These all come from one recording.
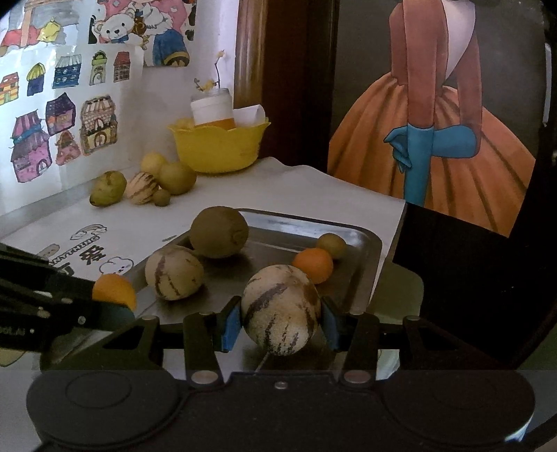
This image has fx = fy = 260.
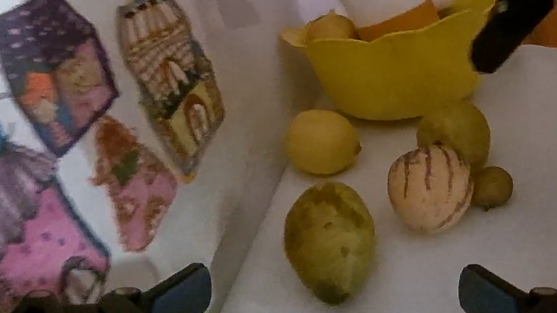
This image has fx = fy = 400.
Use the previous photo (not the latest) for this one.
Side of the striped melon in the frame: left.
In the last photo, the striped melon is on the right.
